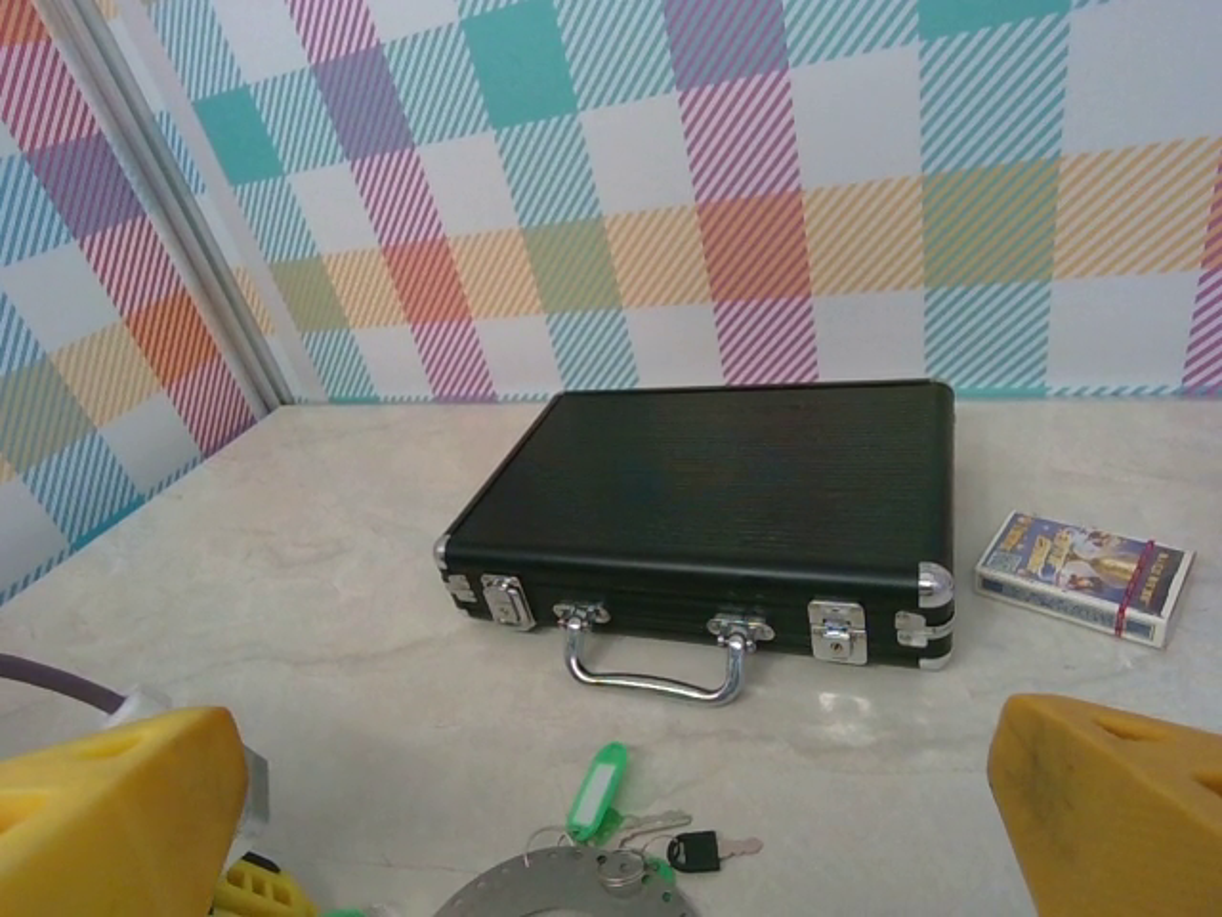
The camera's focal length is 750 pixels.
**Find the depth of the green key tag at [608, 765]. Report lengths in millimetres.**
Roughly 369 mm

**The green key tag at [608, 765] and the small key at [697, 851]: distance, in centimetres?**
Roughly 6.0 cm

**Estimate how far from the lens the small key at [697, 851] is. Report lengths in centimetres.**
Roughly 32.8 cm

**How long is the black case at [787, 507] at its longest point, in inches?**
Roughly 11.5 in

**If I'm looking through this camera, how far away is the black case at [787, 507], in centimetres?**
Roughly 41.8 cm

